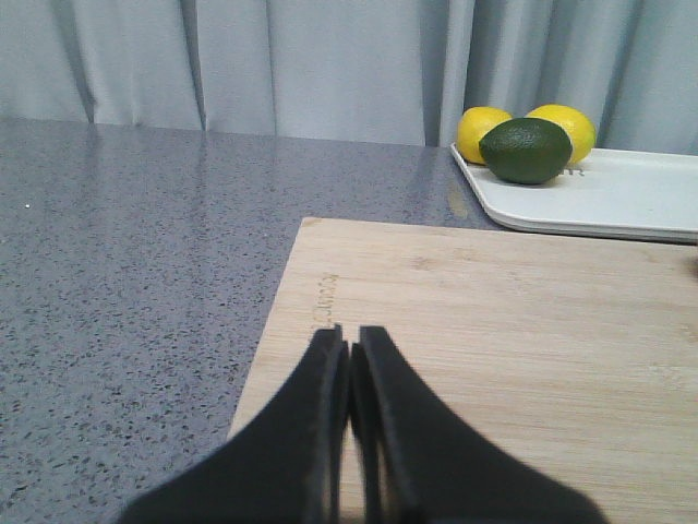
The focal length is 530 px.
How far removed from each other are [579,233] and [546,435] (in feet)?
0.85

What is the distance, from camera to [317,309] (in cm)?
27.1

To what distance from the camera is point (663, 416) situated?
212 mm

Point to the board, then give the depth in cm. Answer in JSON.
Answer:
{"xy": [514, 328], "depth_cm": 26.6}

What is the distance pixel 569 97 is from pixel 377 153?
267 mm

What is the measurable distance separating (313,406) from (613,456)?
0.15 metres

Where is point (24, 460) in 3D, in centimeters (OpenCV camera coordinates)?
(-11.7, 8.0, 19.3)

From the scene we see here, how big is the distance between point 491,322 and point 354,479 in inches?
5.33

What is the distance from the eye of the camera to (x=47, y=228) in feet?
1.25

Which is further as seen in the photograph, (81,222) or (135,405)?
(81,222)

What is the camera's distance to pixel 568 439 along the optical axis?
198mm

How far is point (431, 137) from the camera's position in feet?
2.29

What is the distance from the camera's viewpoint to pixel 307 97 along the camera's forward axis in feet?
2.19

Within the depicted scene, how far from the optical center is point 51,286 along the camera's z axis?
30.7 cm

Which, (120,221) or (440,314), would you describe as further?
(120,221)

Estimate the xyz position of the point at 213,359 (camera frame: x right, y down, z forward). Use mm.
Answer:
(-64, 57, 252)

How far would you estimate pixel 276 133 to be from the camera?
68.6cm

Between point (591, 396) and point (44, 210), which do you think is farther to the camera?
point (44, 210)
